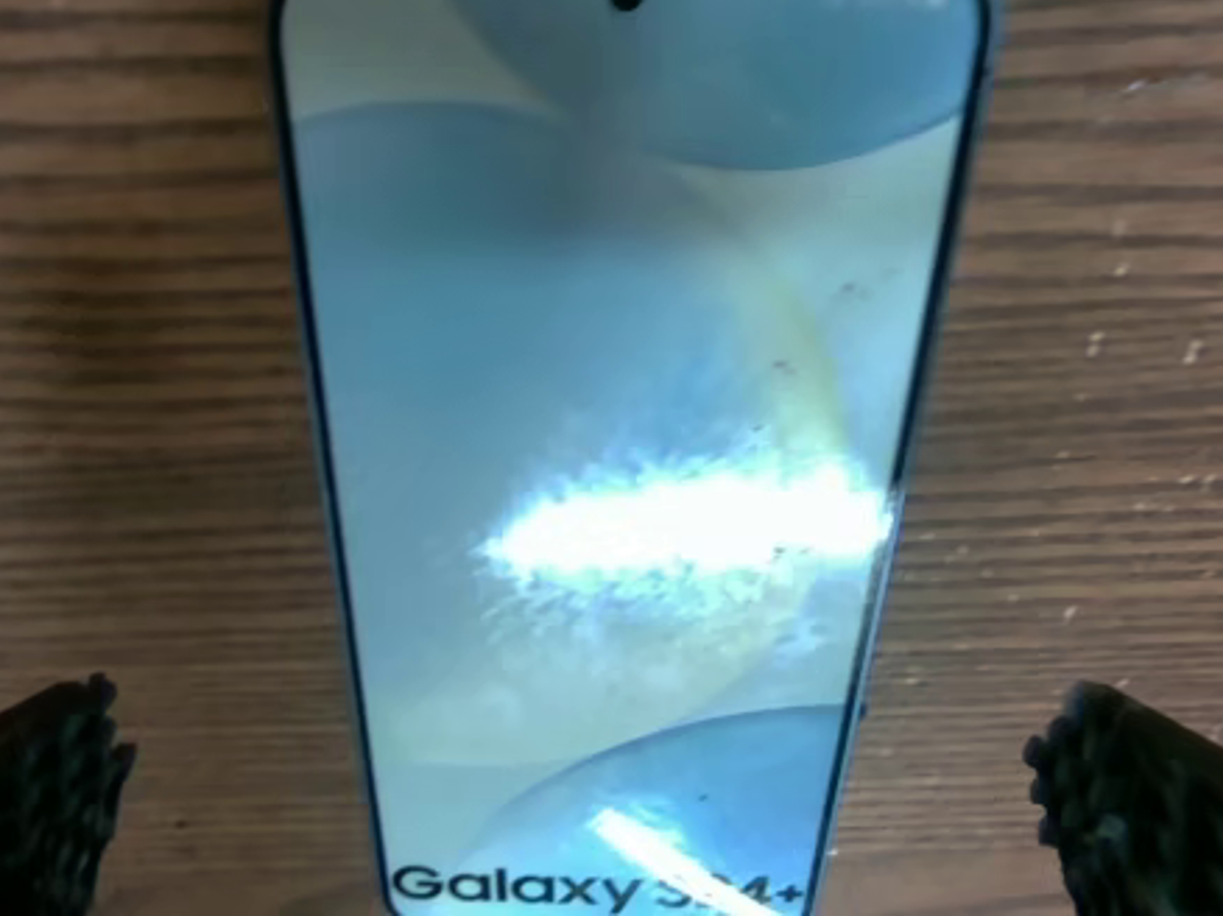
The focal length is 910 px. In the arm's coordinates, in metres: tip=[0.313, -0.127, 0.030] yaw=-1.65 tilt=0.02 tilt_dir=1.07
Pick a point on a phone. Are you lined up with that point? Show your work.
Phone: at (624, 132)
Going straight down, the gripper lands at: (548, 561)
Gap right in the picture ≈ 0.008 m
Gap up in the picture ≈ 0.057 m
Picture right, in the arm's axes = (cos(yaw), sin(yaw)) = (cos(-1.65), sin(-1.65)) = (-0.079, -0.997)
Picture up, in the arm's axes = (-sin(yaw), cos(yaw)) = (0.997, -0.079)
Move = gap right × picture right + gap up × picture up = 0.008 × (-0.079, -0.997) + 0.057 × (0.997, -0.079) = (0.056, -0.012) m
Goal = tip + move = (0.313, -0.127) + (0.056, -0.012) = (0.369, -0.139) m
Distance to move = √(0.056² + (-0.012)²) = 0.057 m
Lined up (within 0.02 m)? 0.057 ≥ 0.02, so no
